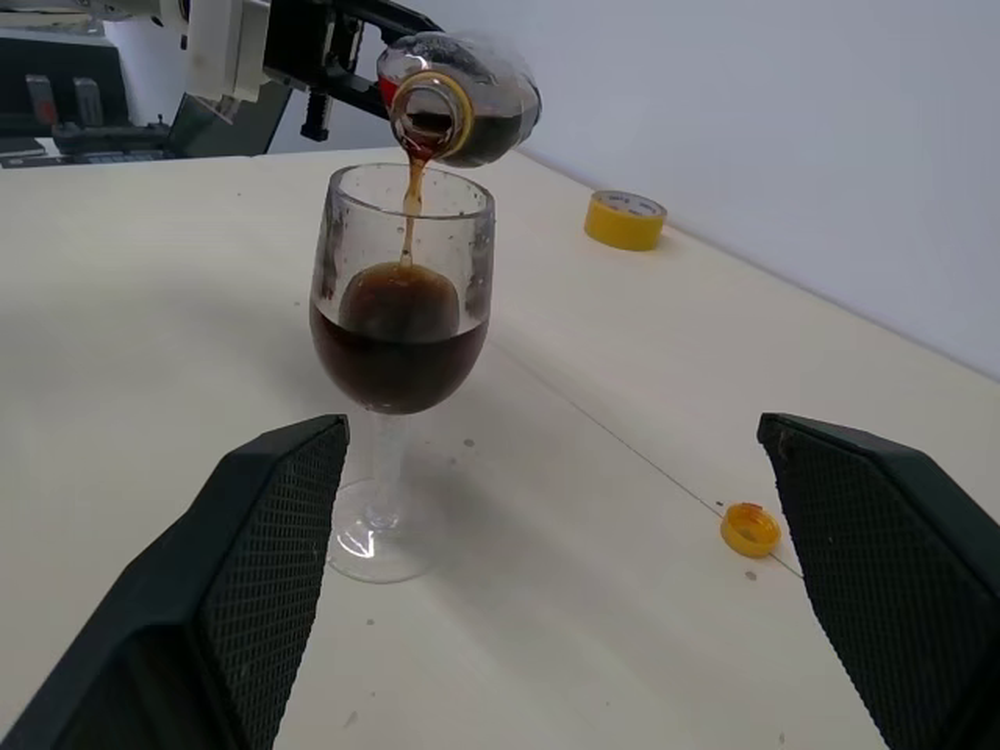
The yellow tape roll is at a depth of 66.7 cm.
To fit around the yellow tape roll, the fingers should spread 8.4 cm.
